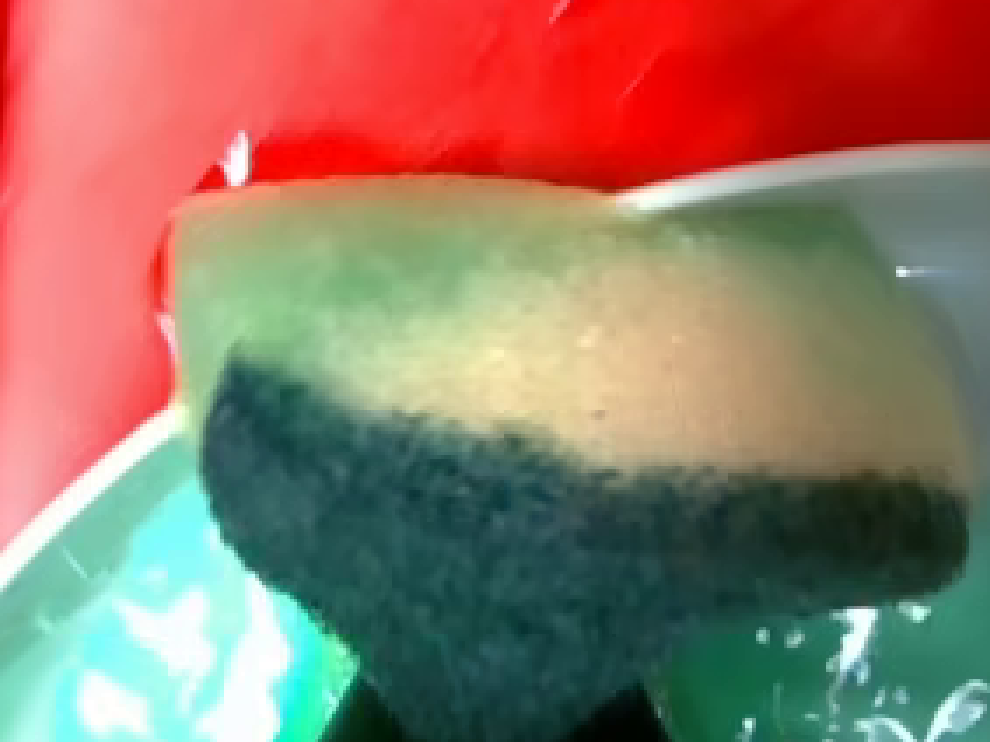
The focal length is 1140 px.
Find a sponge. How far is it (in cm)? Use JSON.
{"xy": [578, 418], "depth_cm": 7.6}
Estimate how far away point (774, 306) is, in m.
0.09
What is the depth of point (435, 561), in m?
0.07
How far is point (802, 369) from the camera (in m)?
0.08
